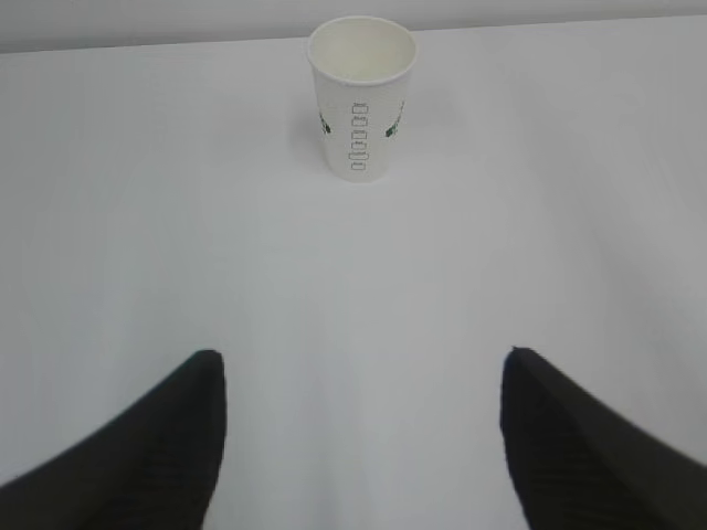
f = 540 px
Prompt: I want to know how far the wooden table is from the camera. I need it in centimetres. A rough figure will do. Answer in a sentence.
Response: I can't spot any wooden table.

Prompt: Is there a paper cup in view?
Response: yep

